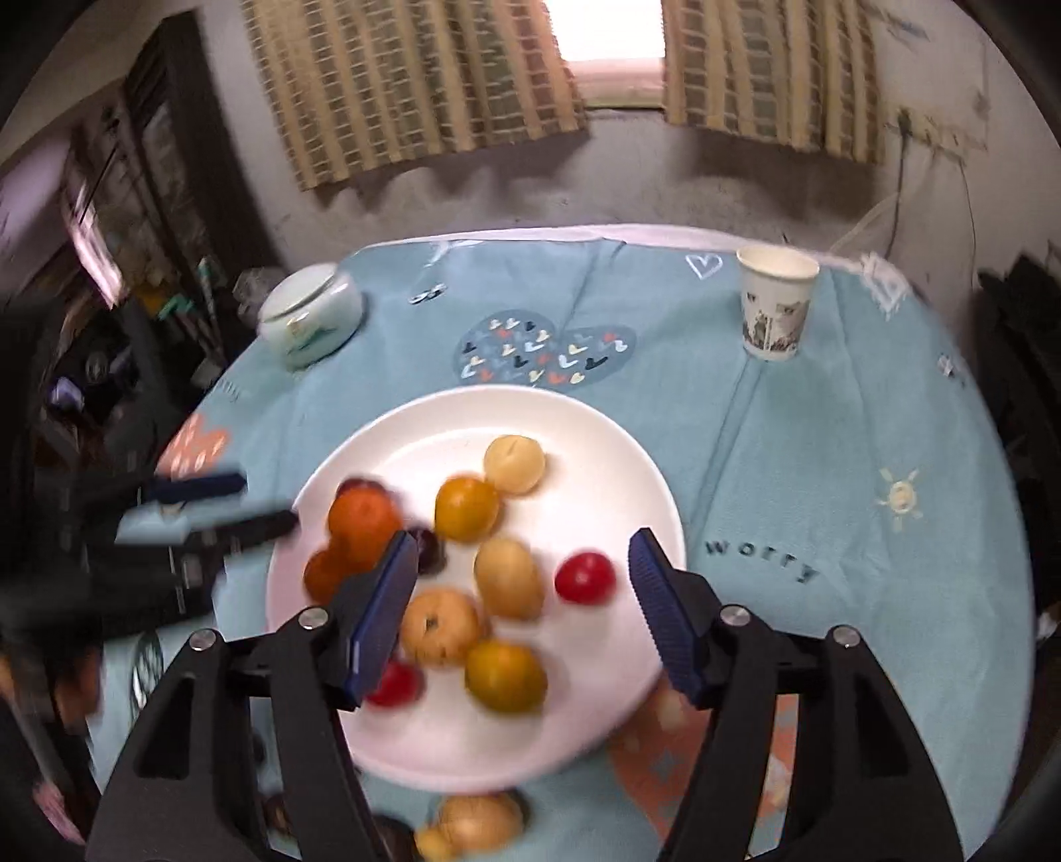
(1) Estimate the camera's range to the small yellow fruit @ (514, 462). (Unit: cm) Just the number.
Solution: 24.1
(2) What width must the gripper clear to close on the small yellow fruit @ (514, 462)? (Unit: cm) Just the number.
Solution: 3.6
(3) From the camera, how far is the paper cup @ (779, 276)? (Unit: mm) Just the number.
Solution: 241
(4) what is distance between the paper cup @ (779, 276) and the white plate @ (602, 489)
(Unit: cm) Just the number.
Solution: 20.4
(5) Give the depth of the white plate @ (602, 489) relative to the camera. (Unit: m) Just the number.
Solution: 0.239
